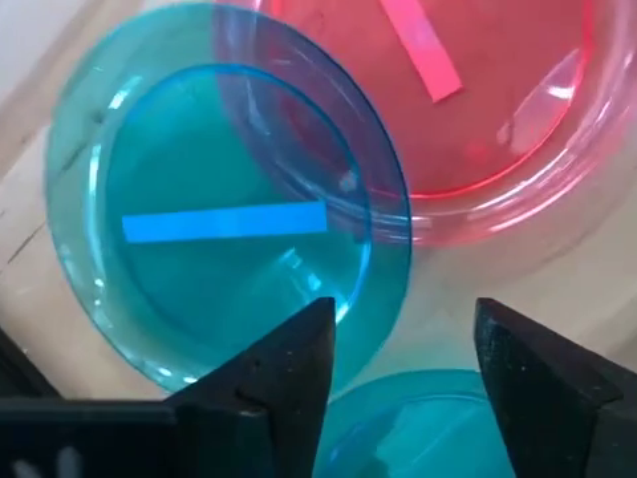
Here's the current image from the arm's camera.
Want the teal plate at (210, 239) closer to the image centre? Push it from which side, right or left?
left

Pulling the pink plate at (477, 108) to centre it in the picture: is the trailing edge its left or right side?
right

Suppose the pink plate at (477, 108) gets flicked horizontally so it leaves the picture as soon as possible. Does it go left or right?
right

